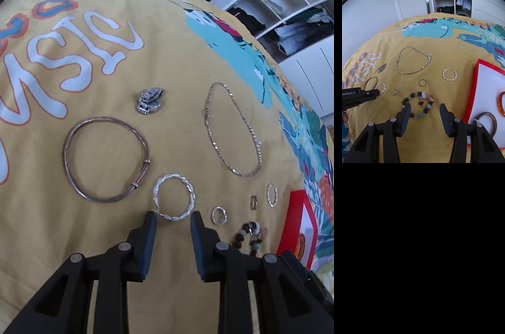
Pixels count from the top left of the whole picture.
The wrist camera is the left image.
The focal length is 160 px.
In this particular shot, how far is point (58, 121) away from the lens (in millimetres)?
99

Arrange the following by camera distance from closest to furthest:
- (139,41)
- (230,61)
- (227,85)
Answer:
1. (139,41)
2. (227,85)
3. (230,61)

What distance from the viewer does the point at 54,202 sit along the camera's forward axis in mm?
85

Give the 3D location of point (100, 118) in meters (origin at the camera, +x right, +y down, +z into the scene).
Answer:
(-0.054, -0.039, 0.120)

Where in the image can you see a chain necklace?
(231,96)

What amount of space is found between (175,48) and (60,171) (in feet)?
0.732

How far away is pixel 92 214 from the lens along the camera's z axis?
0.098m

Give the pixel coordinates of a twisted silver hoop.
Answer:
(189, 190)

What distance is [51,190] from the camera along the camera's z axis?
0.086 metres

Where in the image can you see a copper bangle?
[70, 138]

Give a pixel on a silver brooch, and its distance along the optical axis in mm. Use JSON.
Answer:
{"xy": [151, 100], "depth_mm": 149}

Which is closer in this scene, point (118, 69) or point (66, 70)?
point (66, 70)

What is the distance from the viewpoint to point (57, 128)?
0.098m

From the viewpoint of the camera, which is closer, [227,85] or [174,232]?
[174,232]

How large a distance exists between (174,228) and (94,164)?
0.079 m

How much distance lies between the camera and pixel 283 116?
1.245 feet

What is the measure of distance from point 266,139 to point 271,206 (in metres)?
0.123

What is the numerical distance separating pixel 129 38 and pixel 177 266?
25.5 centimetres

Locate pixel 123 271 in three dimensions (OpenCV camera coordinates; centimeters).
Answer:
(-2.1, 4.8, 6.3)

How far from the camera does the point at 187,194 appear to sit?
142mm

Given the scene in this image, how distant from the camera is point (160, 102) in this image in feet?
0.513
